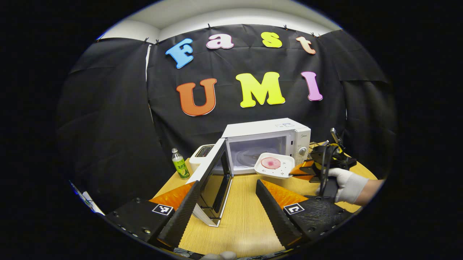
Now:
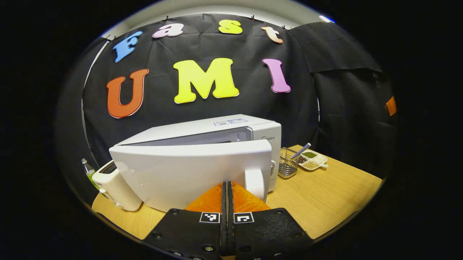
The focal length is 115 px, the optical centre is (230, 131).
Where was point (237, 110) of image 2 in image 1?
[283, 113]
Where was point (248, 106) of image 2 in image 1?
[291, 111]
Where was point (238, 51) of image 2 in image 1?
[282, 65]
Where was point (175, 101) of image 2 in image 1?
[241, 105]
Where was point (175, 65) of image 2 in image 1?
[237, 77]
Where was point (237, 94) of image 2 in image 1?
[284, 101]
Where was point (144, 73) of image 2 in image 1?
[213, 82]
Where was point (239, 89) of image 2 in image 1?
[285, 98]
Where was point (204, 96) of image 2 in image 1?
[261, 103]
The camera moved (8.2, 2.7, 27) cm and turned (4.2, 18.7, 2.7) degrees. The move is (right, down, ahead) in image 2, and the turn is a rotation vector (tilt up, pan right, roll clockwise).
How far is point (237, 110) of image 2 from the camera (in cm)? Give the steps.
Same point in image 1: (283, 113)
Lens distortion: too large to triangulate
Depth ≈ 62.0 cm
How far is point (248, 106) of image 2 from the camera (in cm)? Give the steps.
Same point in image 1: (291, 111)
Lens distortion: too large to triangulate
Depth ≈ 63.4 cm
